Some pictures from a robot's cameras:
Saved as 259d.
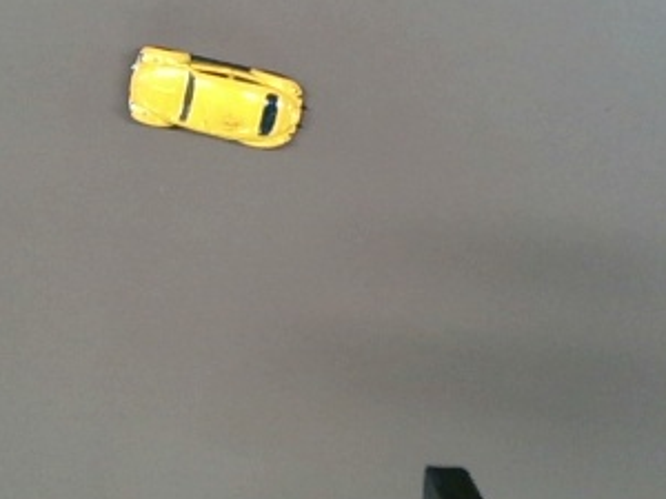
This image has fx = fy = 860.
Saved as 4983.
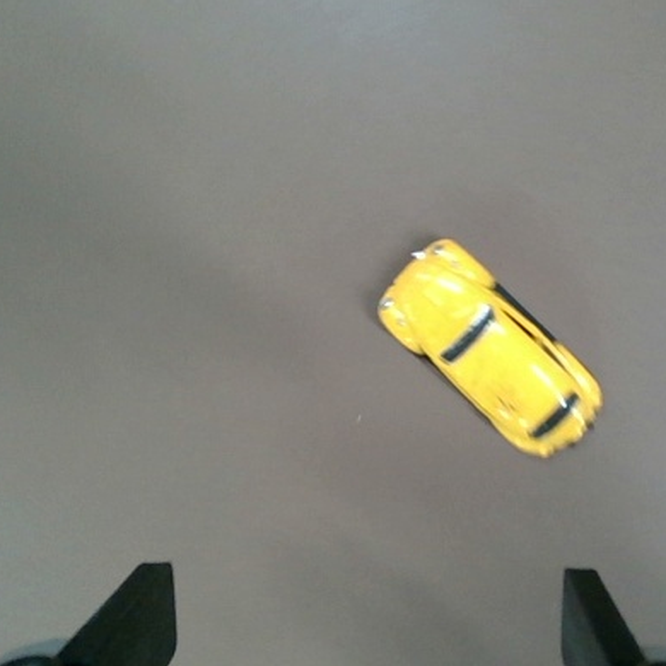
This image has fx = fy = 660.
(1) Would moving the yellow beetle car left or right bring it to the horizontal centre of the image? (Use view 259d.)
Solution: Right.
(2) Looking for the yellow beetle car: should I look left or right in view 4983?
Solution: Right.
